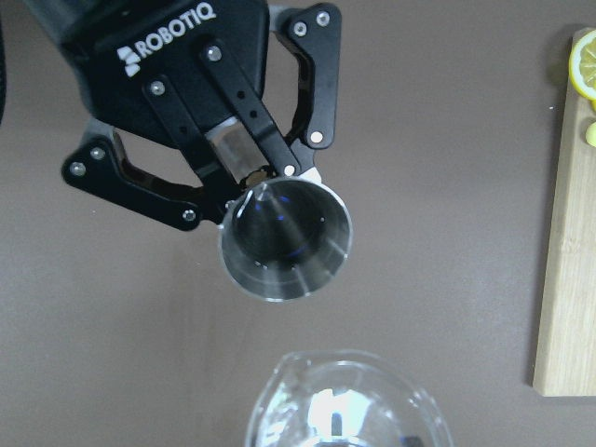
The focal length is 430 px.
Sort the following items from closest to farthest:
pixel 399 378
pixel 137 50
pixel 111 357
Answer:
1. pixel 137 50
2. pixel 111 357
3. pixel 399 378

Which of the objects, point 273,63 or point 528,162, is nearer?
point 273,63

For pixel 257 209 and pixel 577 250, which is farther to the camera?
pixel 577 250

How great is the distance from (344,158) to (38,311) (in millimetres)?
294

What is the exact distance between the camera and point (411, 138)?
0.38 meters

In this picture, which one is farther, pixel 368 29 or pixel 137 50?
pixel 368 29

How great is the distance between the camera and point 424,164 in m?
0.38

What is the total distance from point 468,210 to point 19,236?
389 millimetres

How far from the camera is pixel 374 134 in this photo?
372mm

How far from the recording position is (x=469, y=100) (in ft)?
1.23

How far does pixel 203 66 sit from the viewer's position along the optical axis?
0.17 meters

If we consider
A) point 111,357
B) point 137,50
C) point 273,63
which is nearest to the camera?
point 137,50

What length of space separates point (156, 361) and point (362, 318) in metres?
0.19

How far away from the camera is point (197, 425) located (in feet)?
1.30

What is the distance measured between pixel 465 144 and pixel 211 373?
30.5cm

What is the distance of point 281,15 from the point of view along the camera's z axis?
0.18 metres

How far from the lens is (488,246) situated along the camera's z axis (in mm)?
394

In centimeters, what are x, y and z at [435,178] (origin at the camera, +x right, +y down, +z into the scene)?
(12.1, -3.9, 38.2)

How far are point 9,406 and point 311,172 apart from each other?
36.7cm

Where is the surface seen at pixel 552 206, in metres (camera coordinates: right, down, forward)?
(0.232, -0.015, 0.394)

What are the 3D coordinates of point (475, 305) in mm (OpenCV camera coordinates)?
(164, 78, 402)

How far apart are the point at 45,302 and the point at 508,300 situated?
0.42 metres

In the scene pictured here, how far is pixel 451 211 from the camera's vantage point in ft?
1.27
